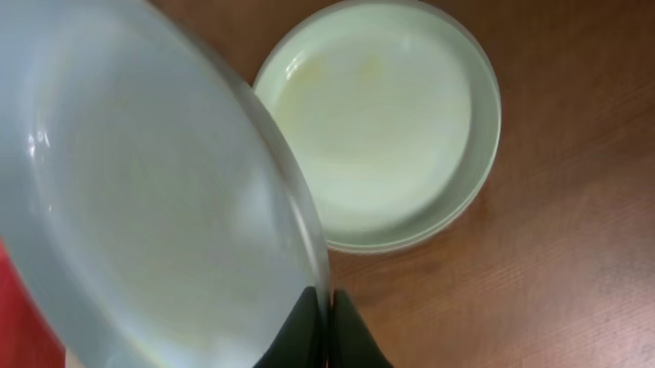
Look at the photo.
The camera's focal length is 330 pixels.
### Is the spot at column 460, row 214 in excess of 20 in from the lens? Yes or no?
No.

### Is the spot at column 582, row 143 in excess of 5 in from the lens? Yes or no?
Yes.

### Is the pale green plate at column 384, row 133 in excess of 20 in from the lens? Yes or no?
No.

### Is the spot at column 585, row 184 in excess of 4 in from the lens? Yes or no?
Yes.

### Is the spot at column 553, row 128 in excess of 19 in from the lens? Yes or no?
No.

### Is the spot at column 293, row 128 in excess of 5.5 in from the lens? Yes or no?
Yes.

